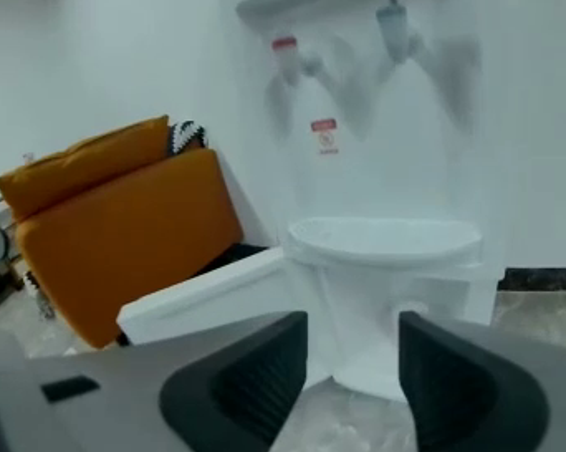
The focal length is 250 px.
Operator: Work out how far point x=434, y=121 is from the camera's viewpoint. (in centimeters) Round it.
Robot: 19 cm
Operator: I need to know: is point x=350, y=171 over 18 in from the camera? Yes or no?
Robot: no
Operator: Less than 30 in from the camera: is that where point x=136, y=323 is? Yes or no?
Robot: yes
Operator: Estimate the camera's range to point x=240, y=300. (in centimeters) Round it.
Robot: 42 cm
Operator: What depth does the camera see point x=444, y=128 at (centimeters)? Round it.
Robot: 19 cm
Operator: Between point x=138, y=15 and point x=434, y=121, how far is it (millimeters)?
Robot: 1386 mm
